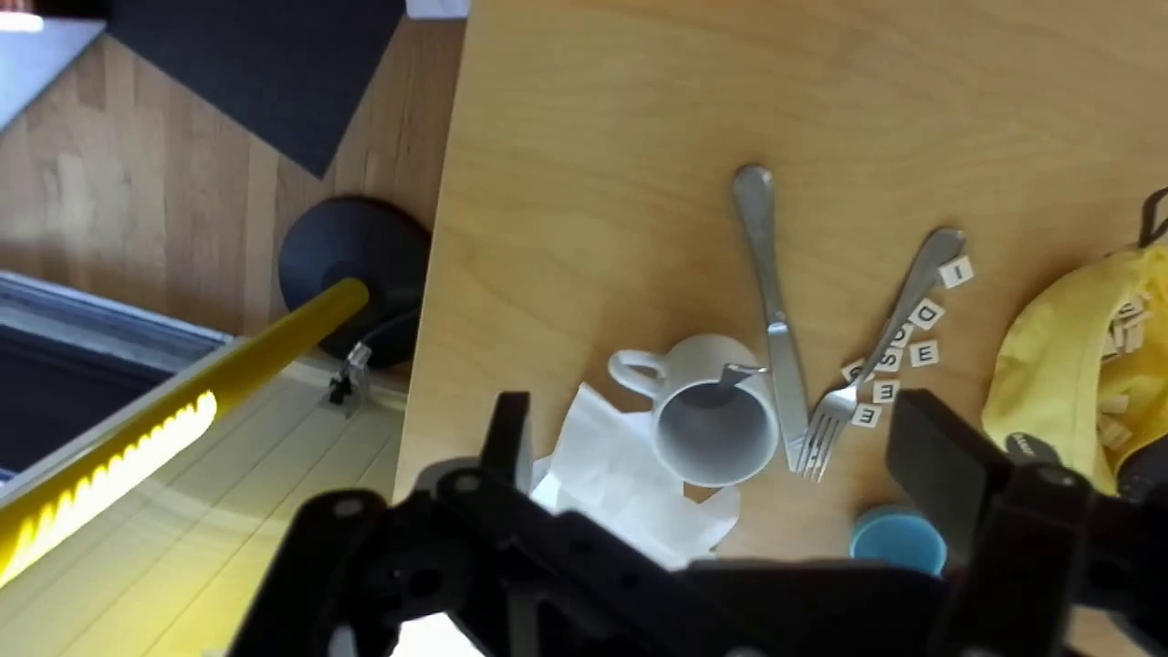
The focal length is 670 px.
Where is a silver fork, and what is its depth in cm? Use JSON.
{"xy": [943, 247], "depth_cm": 46.6}
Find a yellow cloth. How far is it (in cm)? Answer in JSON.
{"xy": [1052, 384], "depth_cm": 45.3}
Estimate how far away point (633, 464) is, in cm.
54.7
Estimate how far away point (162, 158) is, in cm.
134.2
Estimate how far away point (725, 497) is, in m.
0.554
